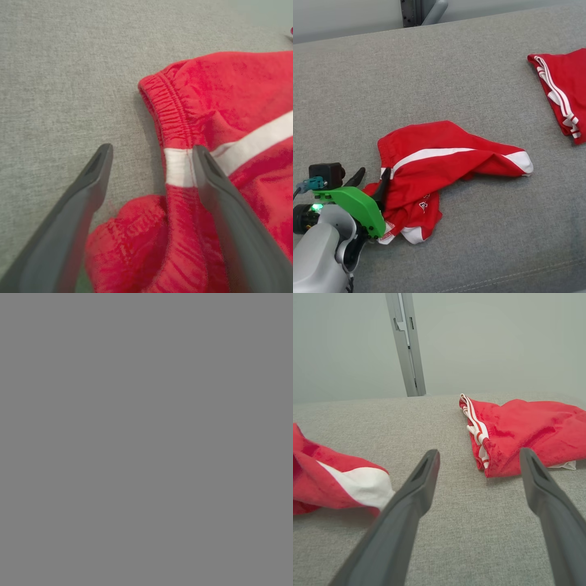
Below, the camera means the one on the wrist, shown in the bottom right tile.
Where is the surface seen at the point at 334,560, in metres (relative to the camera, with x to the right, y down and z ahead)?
(-0.090, 0.105, 0.185)

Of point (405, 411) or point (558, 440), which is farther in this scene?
point (405, 411)

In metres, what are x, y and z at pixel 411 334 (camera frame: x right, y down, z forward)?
(-0.094, -0.351, 0.687)

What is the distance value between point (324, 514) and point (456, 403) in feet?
0.940

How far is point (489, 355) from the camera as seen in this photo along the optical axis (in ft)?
2.320

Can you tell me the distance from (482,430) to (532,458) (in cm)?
18.1

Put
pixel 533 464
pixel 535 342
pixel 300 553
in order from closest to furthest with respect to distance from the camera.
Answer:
pixel 533 464, pixel 300 553, pixel 535 342

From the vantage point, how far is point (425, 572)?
0.168 m

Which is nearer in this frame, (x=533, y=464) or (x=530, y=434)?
(x=533, y=464)

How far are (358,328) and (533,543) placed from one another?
0.755m

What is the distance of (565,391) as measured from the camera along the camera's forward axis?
754 mm

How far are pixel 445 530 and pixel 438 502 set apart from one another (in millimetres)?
32

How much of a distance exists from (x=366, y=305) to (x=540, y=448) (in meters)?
0.679

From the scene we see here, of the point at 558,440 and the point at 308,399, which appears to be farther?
the point at 308,399

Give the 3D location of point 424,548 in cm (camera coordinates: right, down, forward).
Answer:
(-1.3, 9.7, 18.2)

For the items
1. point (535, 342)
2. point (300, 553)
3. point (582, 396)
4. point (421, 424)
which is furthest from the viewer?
point (582, 396)

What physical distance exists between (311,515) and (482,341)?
2.239 ft

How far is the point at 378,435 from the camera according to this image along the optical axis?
1.073 feet

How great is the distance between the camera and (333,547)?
0.194 m

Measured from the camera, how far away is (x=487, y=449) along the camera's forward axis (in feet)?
0.676

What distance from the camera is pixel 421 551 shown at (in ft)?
0.593

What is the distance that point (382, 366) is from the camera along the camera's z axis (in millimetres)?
739

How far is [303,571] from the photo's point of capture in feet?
0.597
